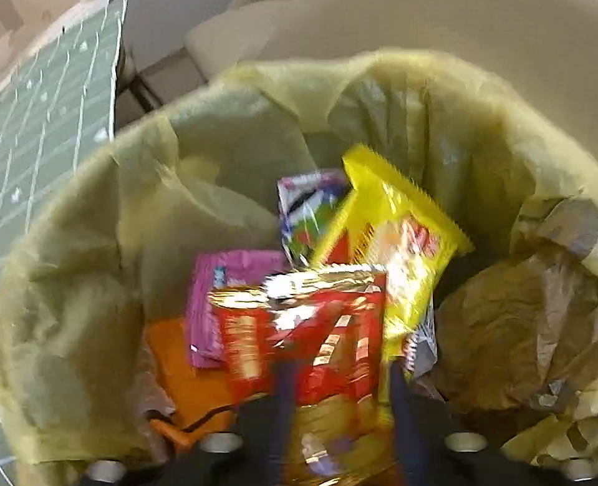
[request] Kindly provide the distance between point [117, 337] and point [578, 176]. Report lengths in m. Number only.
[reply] 0.186
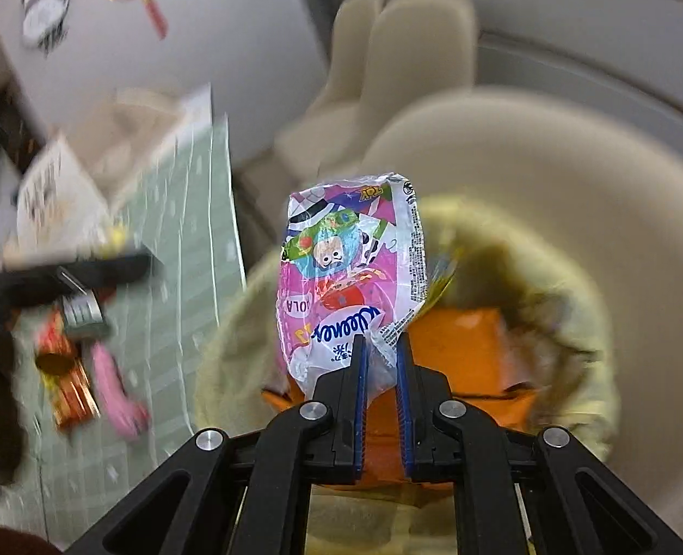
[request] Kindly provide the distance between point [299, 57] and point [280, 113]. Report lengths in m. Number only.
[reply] 0.397
